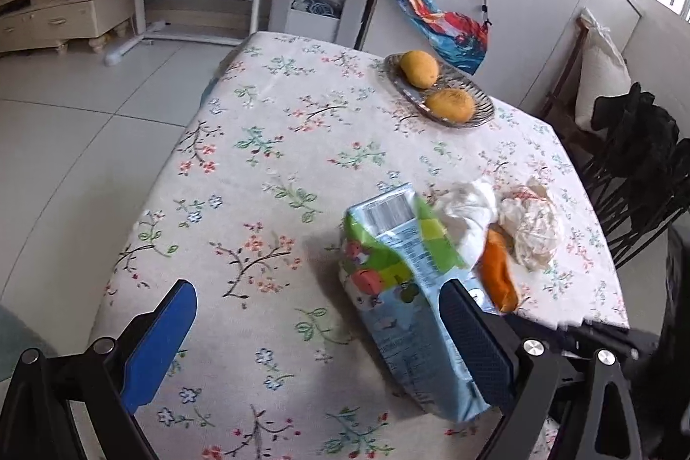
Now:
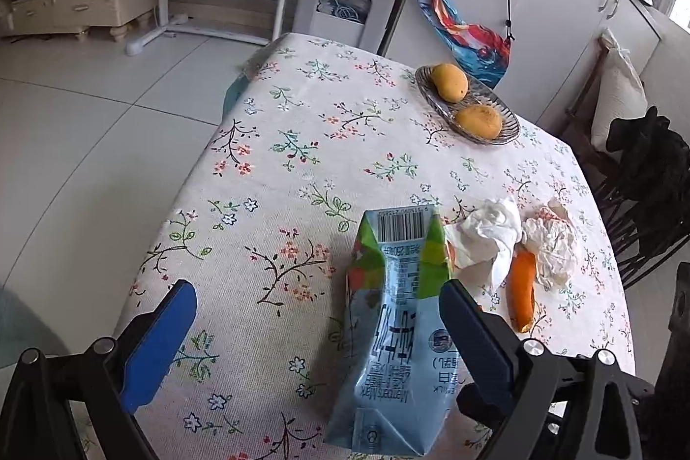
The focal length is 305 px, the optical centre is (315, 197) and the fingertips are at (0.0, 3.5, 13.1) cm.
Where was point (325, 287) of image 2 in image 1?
[289, 278]
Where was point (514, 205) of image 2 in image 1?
[489, 186]
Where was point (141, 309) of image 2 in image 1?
[114, 307]
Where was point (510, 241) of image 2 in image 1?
[482, 220]
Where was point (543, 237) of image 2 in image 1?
[520, 217]
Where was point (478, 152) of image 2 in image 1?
[450, 136]
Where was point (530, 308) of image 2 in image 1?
[511, 289]
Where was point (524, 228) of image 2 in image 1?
[500, 208]
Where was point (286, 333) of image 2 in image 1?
[252, 325]
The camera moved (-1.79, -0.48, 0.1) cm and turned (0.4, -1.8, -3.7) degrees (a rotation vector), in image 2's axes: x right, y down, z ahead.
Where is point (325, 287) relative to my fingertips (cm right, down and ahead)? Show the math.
In image 1: (289, 278)
Lens distortion: small
With the camera's turn undone = (289, 278) rotated by (-0.4, 1.8, 3.7) degrees = (293, 279)
Disparity in x = 293 − 325 = -32 px
Pixels from centre = 293 − 315 = -22 px
Depth = (focal length × move right − pixels from centre × move ahead) ÷ disparity = (305 × (-1.79) − (-22) × 0.1) ÷ (-32) = (-545.95 − (-2.2)) ÷ (-32) = -543.75 ÷ (-32) = 17.0 cm
Right of the camera ≈ 0.5 cm
Down from the camera ≈ 5.2 cm
Offset = (right, down, depth) − fingertips = (0.5, 5.2, 17.0) − (0.0, 3.5, 13.1) = (0.5, 1.7, 3.9) cm
Between the fingers? no
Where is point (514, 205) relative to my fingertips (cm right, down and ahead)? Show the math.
In image 1: (489, 186)
Lens distortion: too large to triangulate
Estimated depth ≈ 22.0 cm
Right of the camera ≈ 17.0 cm
Down from the camera ≈ 0.7 cm
Offset = (right, down, depth) − fingertips = (17.0, 0.7, 22.0) − (0.0, 3.5, 13.1) = (17.0, -2.8, 8.9) cm
Between the fingers? no
